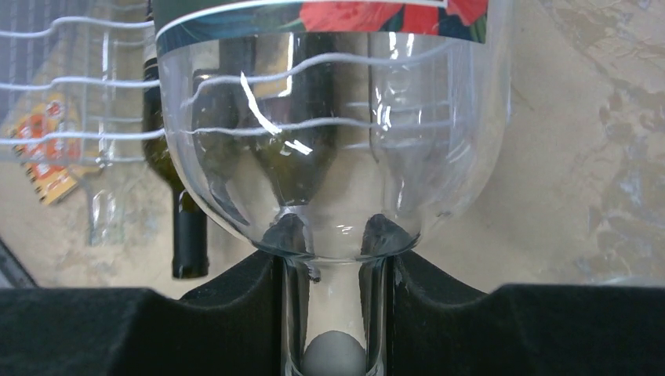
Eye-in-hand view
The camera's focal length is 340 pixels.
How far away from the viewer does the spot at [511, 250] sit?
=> 27.7cm
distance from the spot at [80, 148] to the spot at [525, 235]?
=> 44.7cm
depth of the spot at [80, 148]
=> 36.4cm
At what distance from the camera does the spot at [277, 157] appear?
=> 7.4cm
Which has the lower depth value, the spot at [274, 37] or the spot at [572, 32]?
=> the spot at [274, 37]
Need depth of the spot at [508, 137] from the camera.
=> 28.1cm
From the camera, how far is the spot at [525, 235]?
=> 27.6cm
